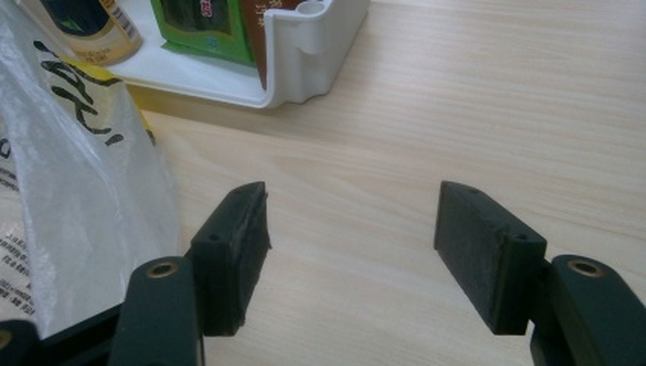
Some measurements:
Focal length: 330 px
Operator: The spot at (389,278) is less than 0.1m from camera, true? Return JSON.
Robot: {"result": false}
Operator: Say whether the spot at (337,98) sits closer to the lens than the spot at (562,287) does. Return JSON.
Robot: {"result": false}
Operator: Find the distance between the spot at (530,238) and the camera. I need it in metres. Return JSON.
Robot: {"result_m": 0.070}
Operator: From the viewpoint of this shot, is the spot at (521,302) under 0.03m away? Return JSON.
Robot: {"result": false}
